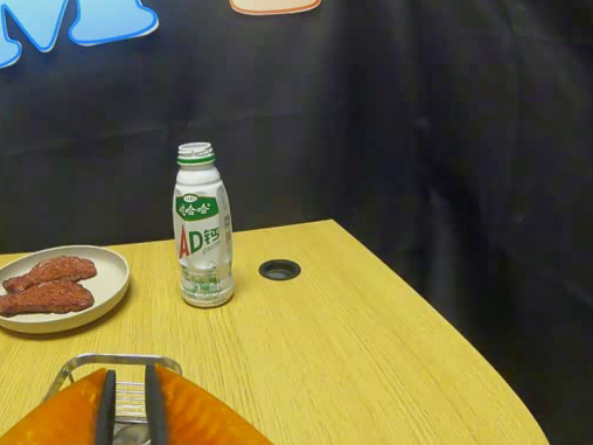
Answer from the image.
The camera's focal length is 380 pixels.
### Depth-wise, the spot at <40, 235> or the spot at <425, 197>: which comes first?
The spot at <40, 235>

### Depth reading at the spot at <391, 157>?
73.0 cm

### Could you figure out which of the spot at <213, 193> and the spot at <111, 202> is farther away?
The spot at <111, 202>

